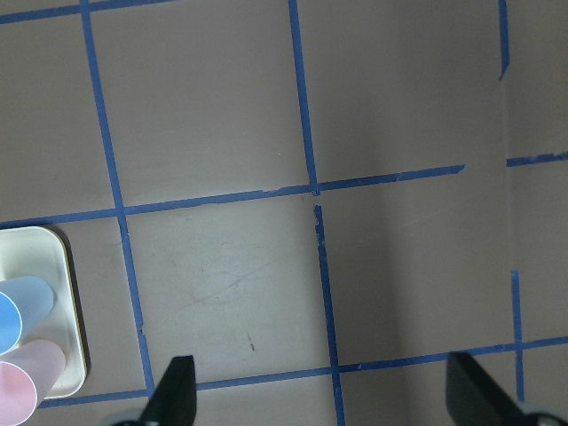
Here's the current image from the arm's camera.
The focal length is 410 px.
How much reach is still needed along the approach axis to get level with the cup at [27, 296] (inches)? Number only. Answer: 12
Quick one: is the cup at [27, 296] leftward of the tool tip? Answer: Yep.
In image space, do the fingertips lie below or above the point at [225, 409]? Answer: Above.
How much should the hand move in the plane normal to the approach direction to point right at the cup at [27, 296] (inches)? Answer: left: 12, down: 3
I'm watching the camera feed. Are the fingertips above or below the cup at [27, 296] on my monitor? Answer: Below.
